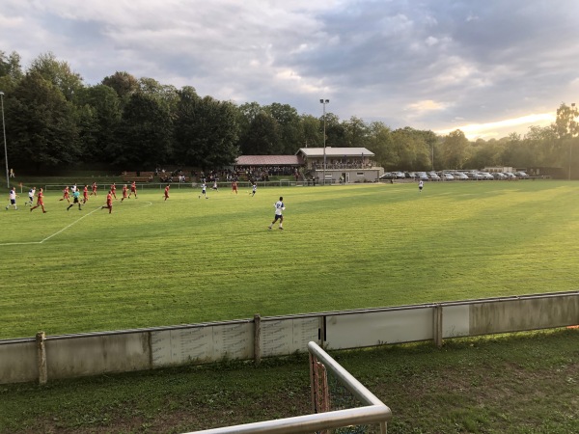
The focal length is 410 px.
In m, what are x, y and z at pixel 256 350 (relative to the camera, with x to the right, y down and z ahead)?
(-0.57, 2.27, 6.97)

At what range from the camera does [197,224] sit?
2189 centimetres

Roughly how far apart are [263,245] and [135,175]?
55.3 meters

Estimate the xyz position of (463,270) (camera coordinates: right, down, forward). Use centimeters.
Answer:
(536, 165, 1264)

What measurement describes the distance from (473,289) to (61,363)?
9.42 meters

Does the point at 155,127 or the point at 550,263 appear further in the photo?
the point at 155,127

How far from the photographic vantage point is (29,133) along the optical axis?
196 feet

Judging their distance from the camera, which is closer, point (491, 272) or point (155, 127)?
point (491, 272)

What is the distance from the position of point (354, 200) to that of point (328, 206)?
249 inches

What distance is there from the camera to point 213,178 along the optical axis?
69.3 m

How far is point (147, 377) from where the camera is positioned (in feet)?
21.5

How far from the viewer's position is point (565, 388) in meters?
6.21

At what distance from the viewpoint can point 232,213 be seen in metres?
26.7

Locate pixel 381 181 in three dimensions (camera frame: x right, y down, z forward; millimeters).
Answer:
(17526, -6698, 78125)

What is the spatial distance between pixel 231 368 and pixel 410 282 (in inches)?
249

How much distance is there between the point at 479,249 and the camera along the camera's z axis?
1545 cm

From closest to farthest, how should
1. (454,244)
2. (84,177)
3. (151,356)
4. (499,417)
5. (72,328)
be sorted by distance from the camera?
(499,417), (151,356), (72,328), (454,244), (84,177)

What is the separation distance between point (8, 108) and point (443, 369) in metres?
70.6

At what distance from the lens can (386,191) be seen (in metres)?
48.4

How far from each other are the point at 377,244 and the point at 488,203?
1984 cm

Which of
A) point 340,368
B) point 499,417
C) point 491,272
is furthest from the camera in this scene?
point 491,272

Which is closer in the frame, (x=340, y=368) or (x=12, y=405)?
(x=340, y=368)

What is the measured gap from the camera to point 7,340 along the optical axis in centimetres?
621
